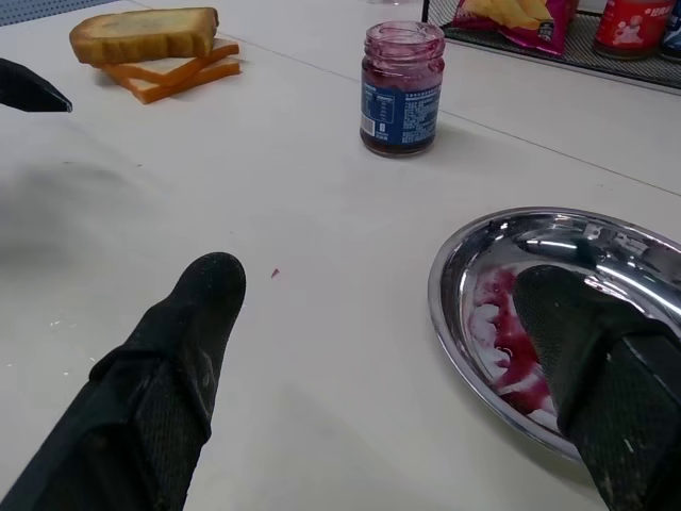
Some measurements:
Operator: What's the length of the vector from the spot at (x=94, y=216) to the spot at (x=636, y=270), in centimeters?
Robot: 31.5
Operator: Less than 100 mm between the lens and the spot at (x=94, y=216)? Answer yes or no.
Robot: No
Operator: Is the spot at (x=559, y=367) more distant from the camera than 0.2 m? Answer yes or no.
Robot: No
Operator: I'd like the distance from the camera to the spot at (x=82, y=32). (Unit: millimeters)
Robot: 411
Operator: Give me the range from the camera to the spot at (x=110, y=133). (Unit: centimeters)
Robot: 35.1
